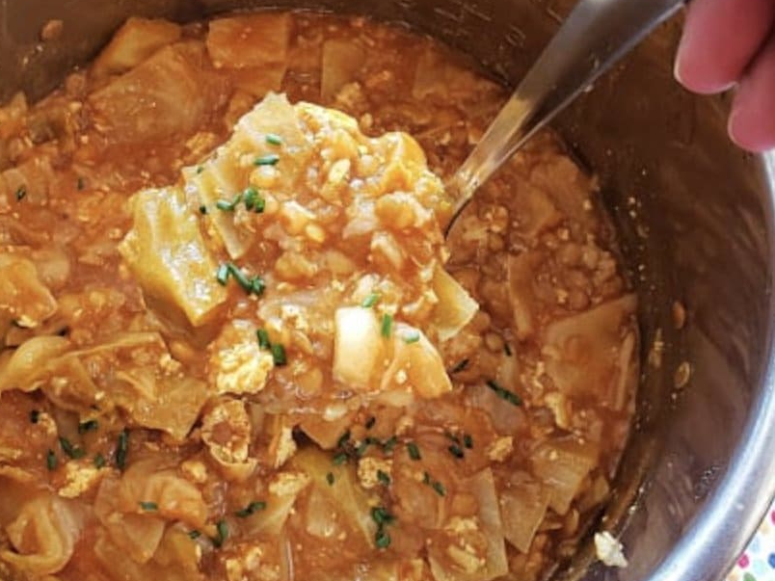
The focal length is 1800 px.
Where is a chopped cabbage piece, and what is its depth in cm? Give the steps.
Pixel: (173, 254)
Opposite edges: (142, 191), (204, 321)
Span in the image = sqrt((204 - 142)^2 + (321 - 191)^2) = 144 px
Actual span ≈ 3.4 cm
Distance from the camera = focal length * actual span / span in the image = 1800 * 3.4 / 144 = 42.5 cm
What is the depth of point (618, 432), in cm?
46.3
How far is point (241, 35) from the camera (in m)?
0.506
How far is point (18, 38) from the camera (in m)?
0.476
